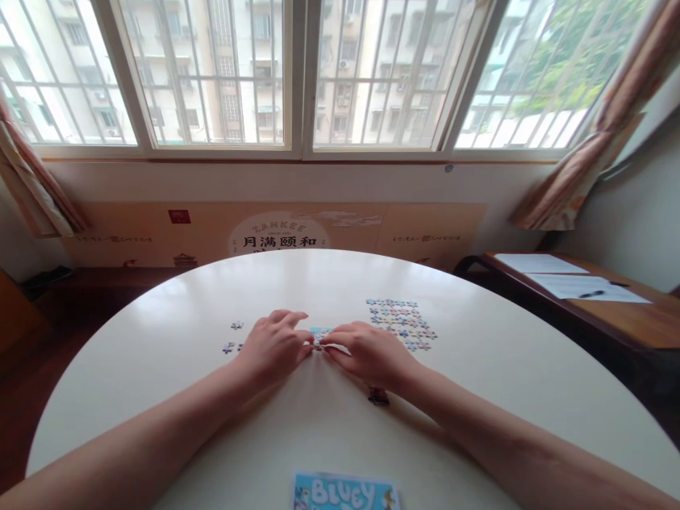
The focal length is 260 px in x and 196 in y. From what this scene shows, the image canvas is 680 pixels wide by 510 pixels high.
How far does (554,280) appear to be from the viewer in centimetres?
129.9

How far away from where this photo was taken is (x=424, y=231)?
165.7 centimetres

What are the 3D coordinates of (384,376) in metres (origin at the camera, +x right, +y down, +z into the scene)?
(0.049, 0.188, 0.316)

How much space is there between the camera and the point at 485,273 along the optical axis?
1.448 meters

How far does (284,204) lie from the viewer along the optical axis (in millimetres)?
1350

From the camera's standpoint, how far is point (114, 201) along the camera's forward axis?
1.132 m

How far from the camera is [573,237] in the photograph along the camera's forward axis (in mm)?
1642

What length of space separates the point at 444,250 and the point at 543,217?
0.499 meters

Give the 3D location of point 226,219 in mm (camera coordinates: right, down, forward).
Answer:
(-627, -258, 1321)

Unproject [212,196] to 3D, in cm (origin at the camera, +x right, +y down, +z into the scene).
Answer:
(-65.2, -40.0, 121.9)

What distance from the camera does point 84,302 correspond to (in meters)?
1.128

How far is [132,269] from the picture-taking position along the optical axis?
1.338 m

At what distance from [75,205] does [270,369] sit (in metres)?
1.593

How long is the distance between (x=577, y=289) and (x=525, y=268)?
21.4 centimetres

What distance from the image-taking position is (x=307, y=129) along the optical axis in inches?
47.13

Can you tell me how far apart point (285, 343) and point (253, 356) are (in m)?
0.044

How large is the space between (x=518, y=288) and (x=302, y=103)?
4.610ft
